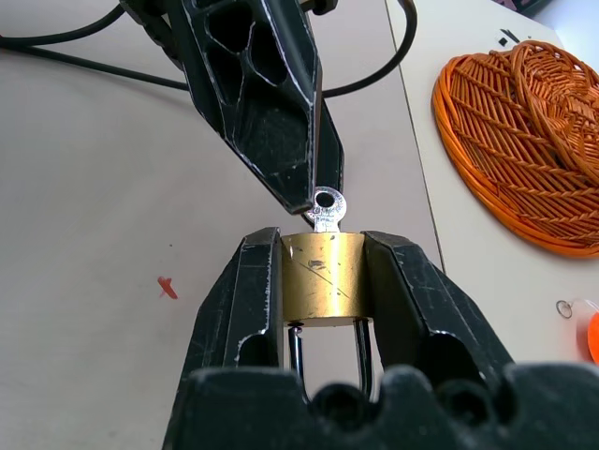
| the woven orange basket near 524,141 z-depth | 35 centimetres |
| pixel 190,54 z-depth | 8 centimetres |
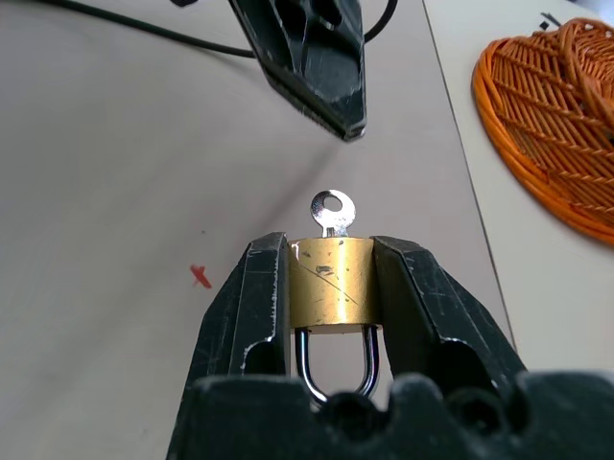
| the brass padlock near 333,282 z-depth | 9 centimetres |
| pixel 432,179 z-depth | 31 centimetres |
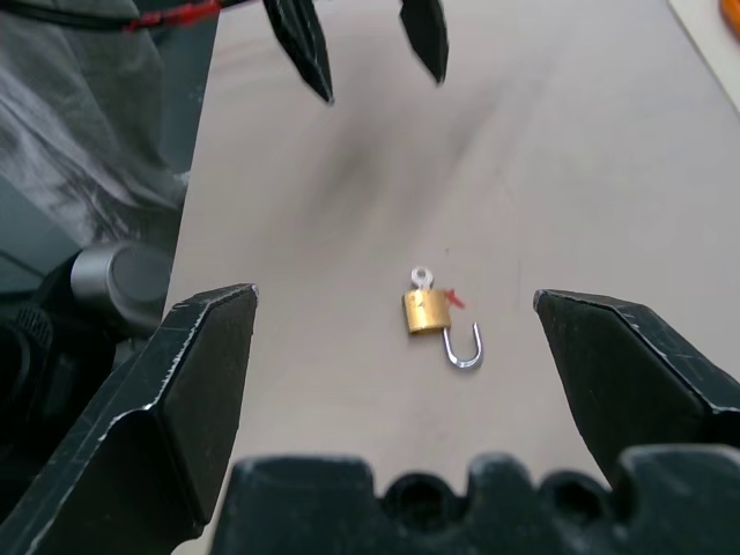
| the padlock near 426,311 z-depth | 25 centimetres |
| pixel 378,365 z-depth | 24 centimetres |
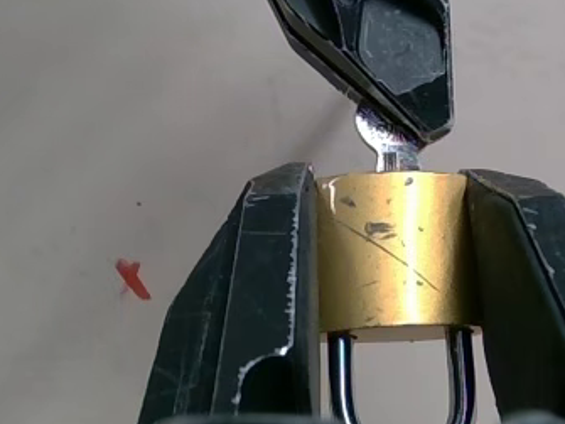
| the brass padlock near 393,254 z-depth | 10 centimetres |
| the small silver key near 390,134 z-depth | 11 centimetres |
